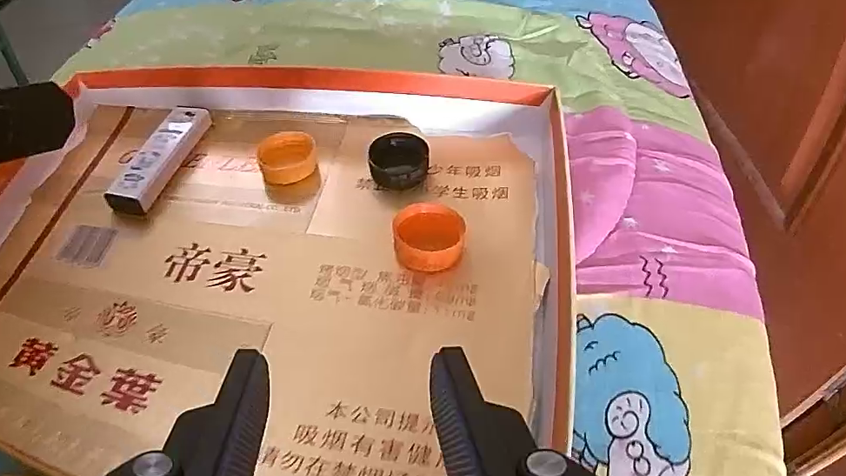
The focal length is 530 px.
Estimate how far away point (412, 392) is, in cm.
18.5
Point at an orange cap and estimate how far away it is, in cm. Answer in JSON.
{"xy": [429, 231], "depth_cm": 22.9}
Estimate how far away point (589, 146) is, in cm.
26.6
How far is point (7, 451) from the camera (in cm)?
15.0
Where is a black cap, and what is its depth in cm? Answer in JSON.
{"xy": [400, 157], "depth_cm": 25.7}
